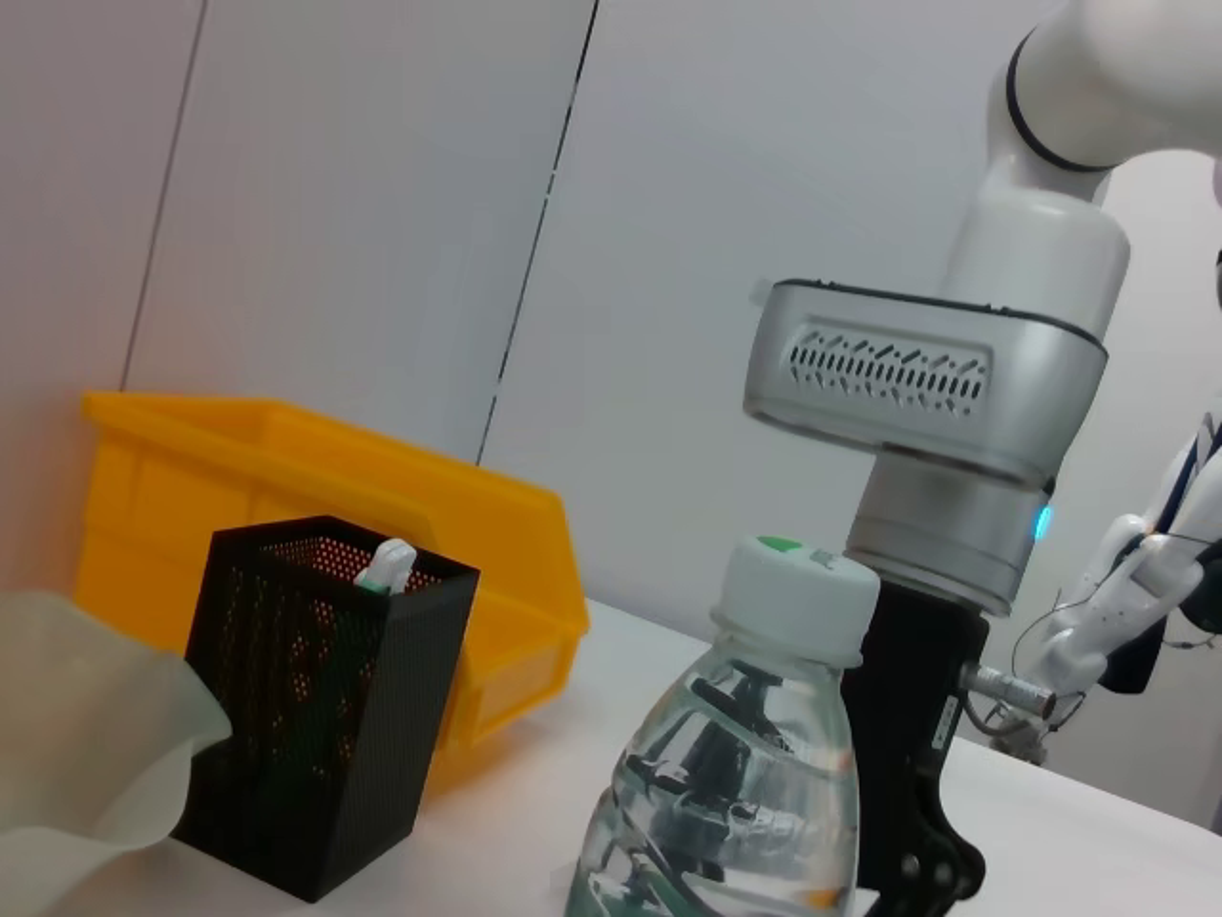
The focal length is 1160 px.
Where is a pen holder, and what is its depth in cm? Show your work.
Position in the image: (329, 673)
Edges: (265, 879), (353, 527)
Apparent size = √((353 − 265)² + (879 − 527)²) = 363 px
True size ≈ 13.3 cm
Distance = focal length × true size ÷ apparent size = 1160 × 13.3 ÷ 363 = 42.5 cm
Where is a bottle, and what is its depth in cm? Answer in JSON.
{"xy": [728, 810], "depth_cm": 23.1}
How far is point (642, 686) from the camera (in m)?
0.728
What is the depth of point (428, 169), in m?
0.751
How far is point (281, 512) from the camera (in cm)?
49.9
